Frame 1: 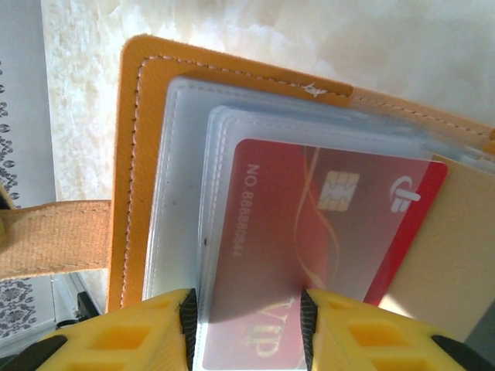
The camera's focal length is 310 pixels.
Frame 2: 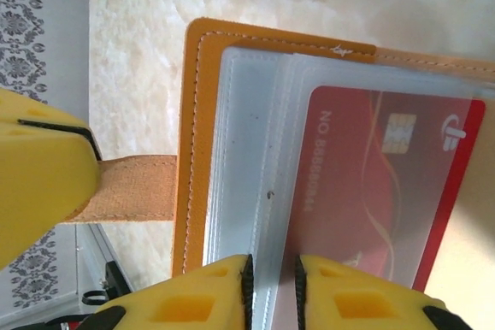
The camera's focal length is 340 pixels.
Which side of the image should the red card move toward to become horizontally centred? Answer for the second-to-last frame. left
